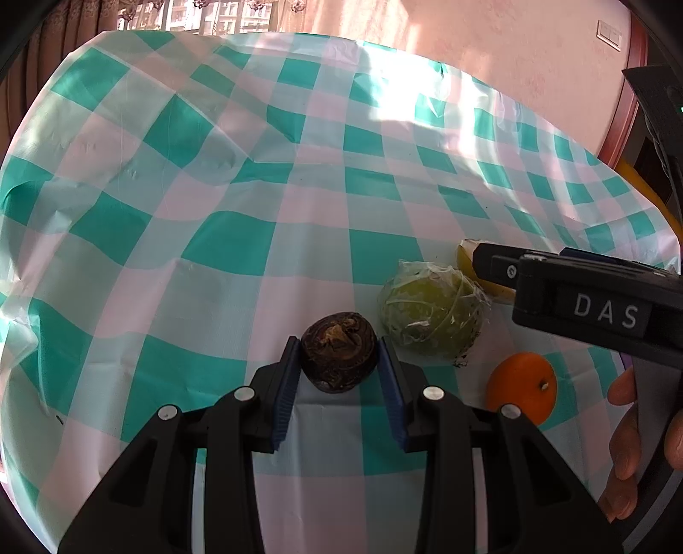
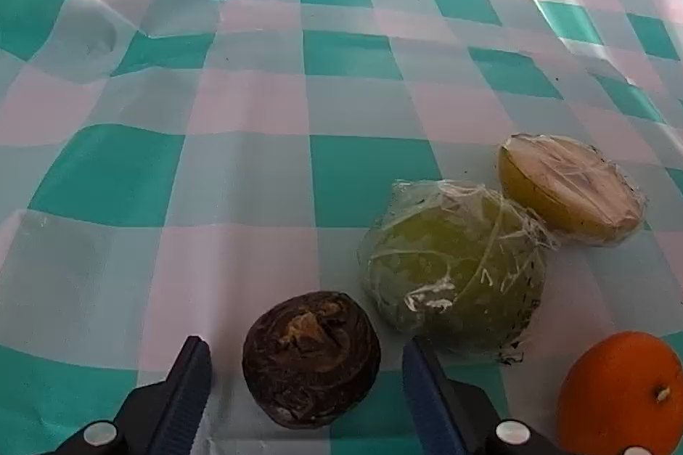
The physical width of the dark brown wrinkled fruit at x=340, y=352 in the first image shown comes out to 36 mm.
